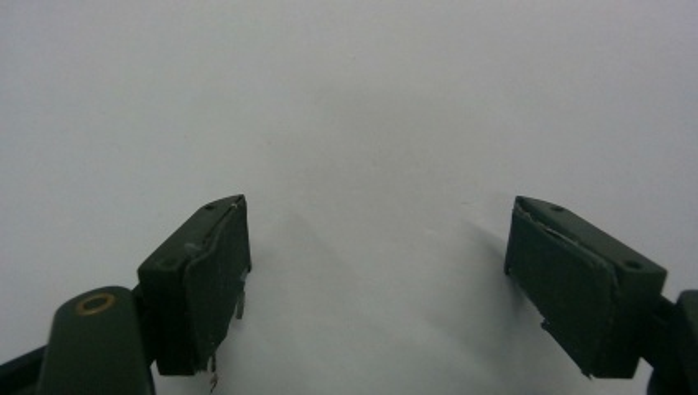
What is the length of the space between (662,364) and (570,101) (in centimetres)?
11.3

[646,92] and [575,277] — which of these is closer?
[575,277]

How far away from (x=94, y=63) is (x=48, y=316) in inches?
4.09

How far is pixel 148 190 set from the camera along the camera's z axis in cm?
12.1

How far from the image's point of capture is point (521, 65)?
0.501ft

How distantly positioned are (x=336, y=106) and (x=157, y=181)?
0.231 feet

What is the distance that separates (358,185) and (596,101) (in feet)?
0.345

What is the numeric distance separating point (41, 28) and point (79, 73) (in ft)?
0.129

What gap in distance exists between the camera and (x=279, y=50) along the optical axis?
155mm

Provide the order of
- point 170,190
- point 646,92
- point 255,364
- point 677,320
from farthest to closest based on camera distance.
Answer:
point 646,92 > point 170,190 > point 255,364 > point 677,320

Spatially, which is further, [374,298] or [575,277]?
[374,298]

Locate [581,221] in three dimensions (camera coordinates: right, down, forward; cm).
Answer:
(5.1, 0.5, 7.8)

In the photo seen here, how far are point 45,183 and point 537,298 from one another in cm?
15.4

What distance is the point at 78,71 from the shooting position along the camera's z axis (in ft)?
0.480

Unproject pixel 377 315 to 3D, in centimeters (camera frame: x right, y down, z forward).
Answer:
(0.9, 3.4, 10.4)

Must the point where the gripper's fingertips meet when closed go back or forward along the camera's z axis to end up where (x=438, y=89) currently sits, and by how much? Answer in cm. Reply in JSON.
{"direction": "forward", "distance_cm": 3.3}

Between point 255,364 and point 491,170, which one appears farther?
point 491,170

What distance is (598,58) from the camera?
0.156m

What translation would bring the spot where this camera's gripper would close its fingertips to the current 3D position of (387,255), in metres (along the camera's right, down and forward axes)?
(0.003, 0.012, 0.000)

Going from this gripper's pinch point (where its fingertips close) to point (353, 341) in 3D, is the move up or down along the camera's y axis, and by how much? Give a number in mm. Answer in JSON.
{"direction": "down", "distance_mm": 34}

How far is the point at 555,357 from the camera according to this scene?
3.91 inches

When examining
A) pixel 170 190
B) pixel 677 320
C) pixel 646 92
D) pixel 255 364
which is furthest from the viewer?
pixel 646 92

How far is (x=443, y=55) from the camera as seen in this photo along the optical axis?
15.5 centimetres

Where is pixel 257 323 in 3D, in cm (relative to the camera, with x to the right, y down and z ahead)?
(-2.6, 3.6, 10.2)

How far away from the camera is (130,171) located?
0.124 meters

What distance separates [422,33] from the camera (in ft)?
0.530

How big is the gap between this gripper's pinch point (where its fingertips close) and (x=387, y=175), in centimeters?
2.0
